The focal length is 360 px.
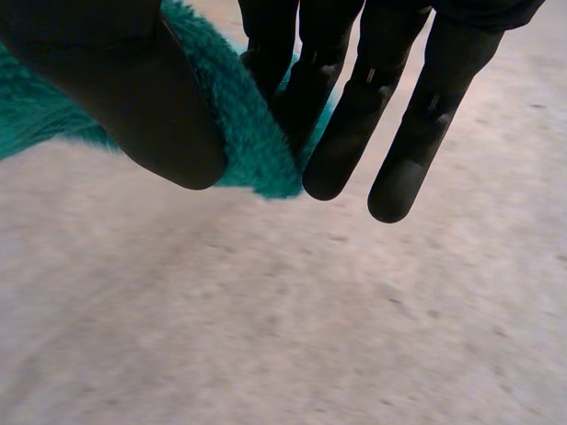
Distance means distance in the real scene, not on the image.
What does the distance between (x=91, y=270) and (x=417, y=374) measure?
1.666 ft

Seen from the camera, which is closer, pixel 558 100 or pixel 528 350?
pixel 528 350

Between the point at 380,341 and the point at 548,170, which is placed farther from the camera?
the point at 548,170

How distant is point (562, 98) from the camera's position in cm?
75.1

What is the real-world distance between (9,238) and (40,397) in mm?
237

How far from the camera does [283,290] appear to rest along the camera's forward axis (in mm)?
556

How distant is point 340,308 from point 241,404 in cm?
19.5

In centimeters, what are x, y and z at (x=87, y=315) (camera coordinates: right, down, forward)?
(-28.3, 15.0, 51.6)

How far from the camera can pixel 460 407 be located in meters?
0.52

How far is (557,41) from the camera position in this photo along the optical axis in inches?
31.77

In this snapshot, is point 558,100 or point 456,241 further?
point 558,100

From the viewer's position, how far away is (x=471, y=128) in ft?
2.30

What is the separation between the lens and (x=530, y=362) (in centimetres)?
55.6

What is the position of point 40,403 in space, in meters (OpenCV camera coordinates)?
(-0.325, 0.255, 0.475)

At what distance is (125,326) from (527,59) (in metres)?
0.94

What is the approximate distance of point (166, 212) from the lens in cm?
57.9

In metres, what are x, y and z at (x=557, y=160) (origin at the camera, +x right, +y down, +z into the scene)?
(0.522, -0.099, 0.695)

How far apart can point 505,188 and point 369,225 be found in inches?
10.77

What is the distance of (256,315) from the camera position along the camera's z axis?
21.27 inches

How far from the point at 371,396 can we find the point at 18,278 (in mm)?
542

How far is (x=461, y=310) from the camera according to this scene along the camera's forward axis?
57.3 cm
